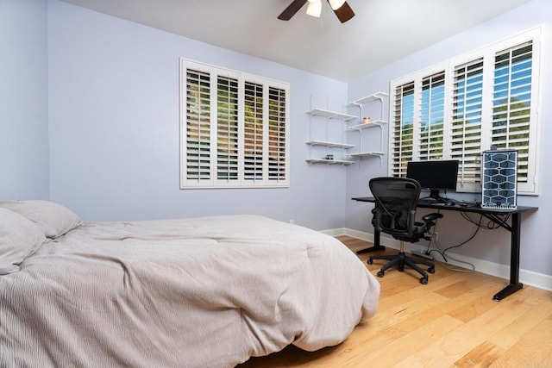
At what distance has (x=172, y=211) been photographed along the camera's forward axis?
3.06 m

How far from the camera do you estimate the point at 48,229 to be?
1503 mm

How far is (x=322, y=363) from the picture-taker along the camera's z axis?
1.37m

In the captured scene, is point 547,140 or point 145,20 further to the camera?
point 145,20

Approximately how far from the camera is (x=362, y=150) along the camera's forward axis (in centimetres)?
413

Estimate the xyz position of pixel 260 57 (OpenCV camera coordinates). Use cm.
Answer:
(-21, -180, 358)

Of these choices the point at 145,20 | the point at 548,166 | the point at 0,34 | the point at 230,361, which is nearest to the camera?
the point at 230,361

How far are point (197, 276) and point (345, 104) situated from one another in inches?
159

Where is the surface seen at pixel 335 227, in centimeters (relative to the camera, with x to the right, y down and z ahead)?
(102, 76, 434)

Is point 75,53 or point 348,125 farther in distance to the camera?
point 348,125

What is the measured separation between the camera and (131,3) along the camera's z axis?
2.53 meters

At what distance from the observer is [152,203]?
116 inches

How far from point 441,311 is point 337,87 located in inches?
141

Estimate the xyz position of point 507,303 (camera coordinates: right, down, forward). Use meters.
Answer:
(1.87, 0.97, 2.04)

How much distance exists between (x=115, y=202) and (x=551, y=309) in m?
4.05

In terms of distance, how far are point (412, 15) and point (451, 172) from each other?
172 cm

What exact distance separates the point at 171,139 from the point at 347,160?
283 centimetres

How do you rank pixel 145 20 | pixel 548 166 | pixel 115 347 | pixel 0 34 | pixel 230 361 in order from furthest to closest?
pixel 145 20 > pixel 548 166 > pixel 0 34 > pixel 230 361 > pixel 115 347

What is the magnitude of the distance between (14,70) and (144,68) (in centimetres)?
121

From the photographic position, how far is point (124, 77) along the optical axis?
2.80 meters

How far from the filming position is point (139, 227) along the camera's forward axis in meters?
1.93

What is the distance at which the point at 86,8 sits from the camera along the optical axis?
2.59 metres
